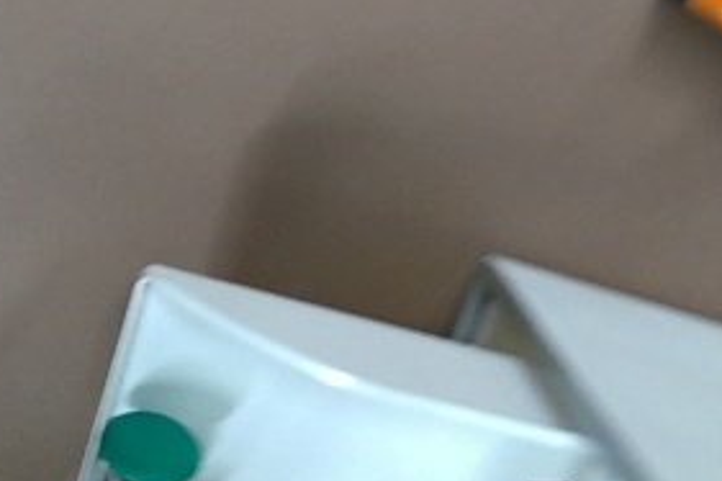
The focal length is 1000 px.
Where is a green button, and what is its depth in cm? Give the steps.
Pixel: (150, 448)
Opposite edges: (101, 451), (199, 451)
Size in pixels = 199 - 101 = 98 px
Actual size ≈ 3.4 cm
Distance = focal length · actual size / size in pixels = 1000 · 3.4 / 98 = 34.7 cm
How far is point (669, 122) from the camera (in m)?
0.44
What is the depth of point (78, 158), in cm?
42.9
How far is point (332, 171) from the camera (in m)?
0.44
